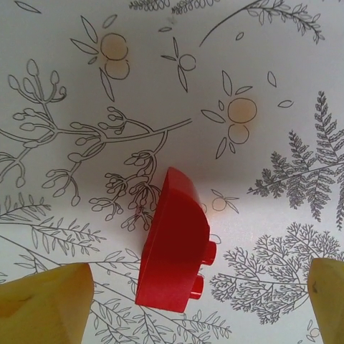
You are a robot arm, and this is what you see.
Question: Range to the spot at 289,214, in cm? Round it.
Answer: roughly 13 centimetres

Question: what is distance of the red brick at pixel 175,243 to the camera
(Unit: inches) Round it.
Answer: roughly 4 inches

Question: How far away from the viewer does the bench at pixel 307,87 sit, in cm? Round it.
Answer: roughly 12 centimetres

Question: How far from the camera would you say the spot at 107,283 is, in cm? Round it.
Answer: roughly 14 centimetres

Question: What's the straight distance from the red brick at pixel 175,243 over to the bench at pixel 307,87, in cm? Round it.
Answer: roughly 9 centimetres

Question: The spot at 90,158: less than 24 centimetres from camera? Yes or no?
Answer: yes

